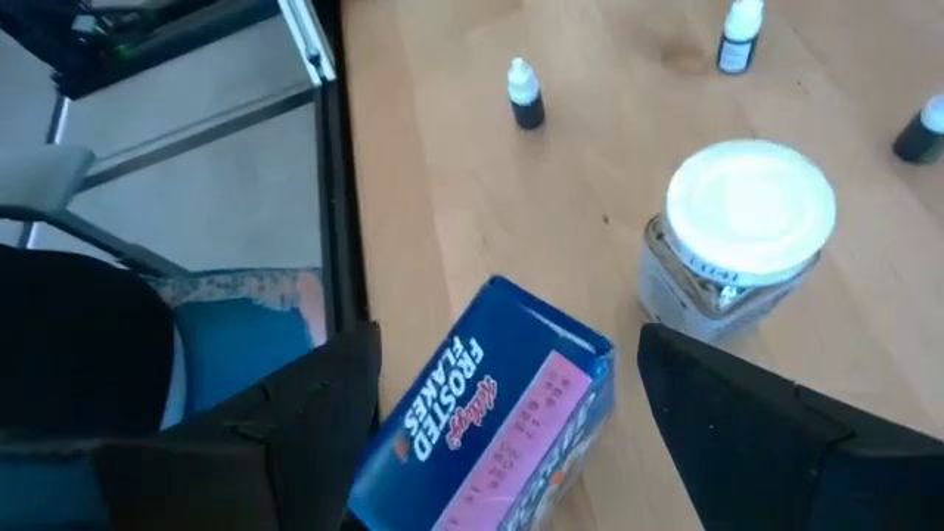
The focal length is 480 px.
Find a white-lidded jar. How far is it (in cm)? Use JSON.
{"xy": [738, 238], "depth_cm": 13.7}
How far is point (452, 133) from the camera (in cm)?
32.3
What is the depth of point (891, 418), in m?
0.196
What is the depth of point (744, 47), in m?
0.265
